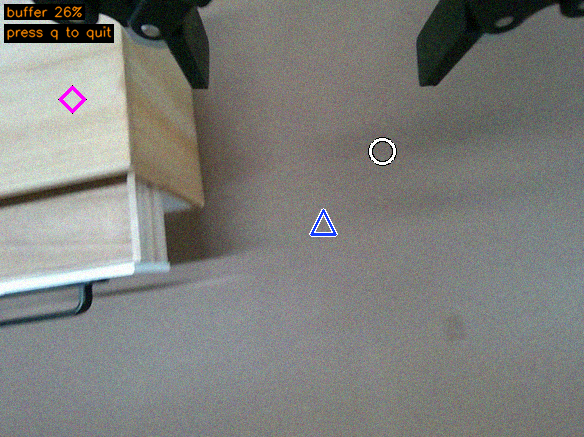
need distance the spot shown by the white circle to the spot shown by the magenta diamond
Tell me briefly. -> They're about 39.0 centimeters apart.
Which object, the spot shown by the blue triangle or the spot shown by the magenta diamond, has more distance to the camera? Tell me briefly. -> My answer is the spot shown by the blue triangle.
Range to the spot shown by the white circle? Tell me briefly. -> Roughly 51.2 centimeters from the viewpoint.
